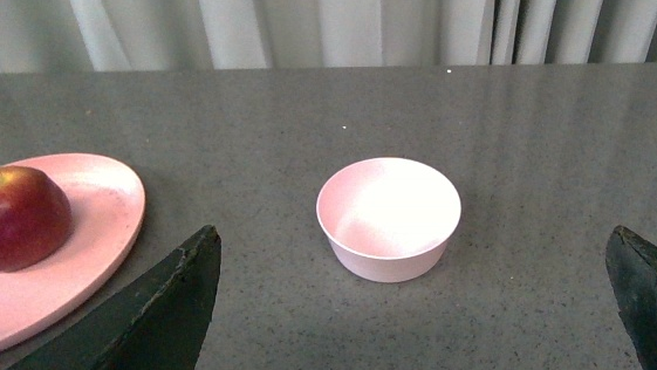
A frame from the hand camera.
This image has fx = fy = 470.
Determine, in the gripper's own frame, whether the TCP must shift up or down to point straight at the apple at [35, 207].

Down

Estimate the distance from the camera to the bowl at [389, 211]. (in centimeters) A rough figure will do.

45 cm

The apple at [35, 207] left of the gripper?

Yes

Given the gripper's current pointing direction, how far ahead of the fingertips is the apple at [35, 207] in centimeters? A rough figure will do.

22 cm

